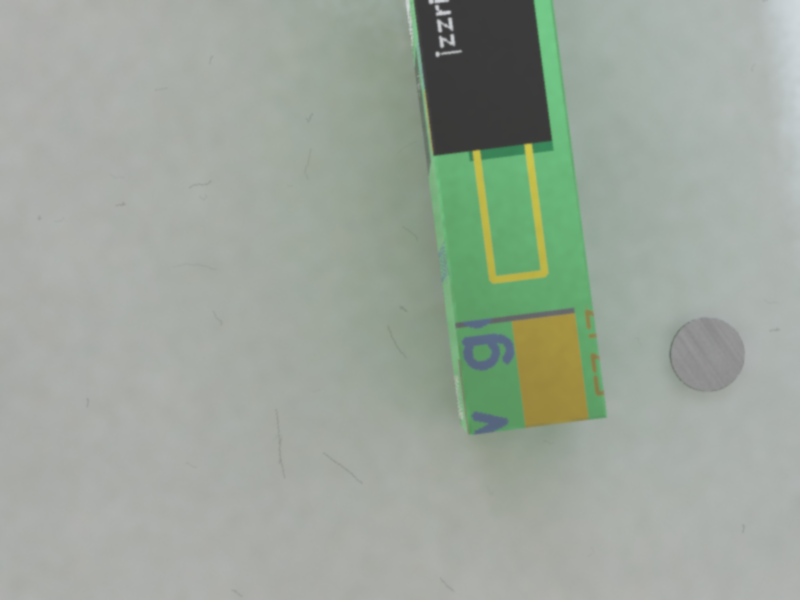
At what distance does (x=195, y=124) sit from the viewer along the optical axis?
636 millimetres

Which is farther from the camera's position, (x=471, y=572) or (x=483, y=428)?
(x=471, y=572)

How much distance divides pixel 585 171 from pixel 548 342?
0.100 metres

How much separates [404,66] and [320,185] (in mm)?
44

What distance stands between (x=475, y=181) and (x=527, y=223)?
1.8cm

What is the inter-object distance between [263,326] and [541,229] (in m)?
0.117

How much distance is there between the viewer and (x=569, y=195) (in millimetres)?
553

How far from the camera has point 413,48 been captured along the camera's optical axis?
2.029 feet

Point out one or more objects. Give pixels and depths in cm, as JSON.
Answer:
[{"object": "coin", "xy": [707, 354], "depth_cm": 63.3}]

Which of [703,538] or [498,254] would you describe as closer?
[498,254]

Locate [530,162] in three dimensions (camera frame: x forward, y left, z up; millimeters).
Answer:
(553, -35, 36)

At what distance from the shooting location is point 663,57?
63.7 cm

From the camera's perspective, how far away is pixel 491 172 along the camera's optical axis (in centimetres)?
55.3

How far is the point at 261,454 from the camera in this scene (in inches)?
24.95

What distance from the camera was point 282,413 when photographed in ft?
2.080

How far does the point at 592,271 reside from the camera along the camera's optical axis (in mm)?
635

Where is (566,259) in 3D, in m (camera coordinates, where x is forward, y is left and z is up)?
(0.552, -0.044, 0.011)
